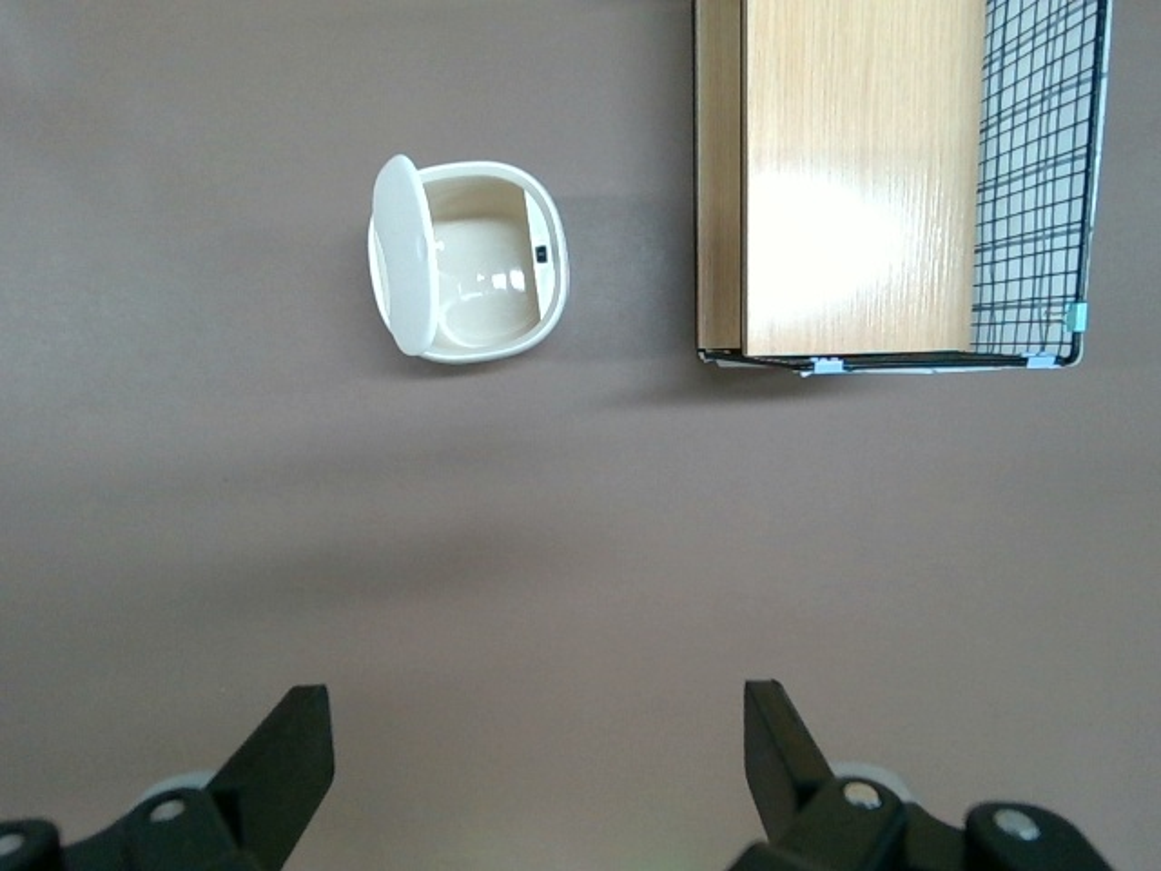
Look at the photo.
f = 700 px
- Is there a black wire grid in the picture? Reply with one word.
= Yes
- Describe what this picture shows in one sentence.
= A small white container with its lid open sits on a plain grayish-brown surface near a wooden board and black wire mesh structure, with two black gripper fingers at the bottom edge.
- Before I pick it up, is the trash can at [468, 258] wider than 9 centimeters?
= yep
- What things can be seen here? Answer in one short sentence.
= There is a white lidded container, a light wood and black wire structure, and two black gripper fingers.
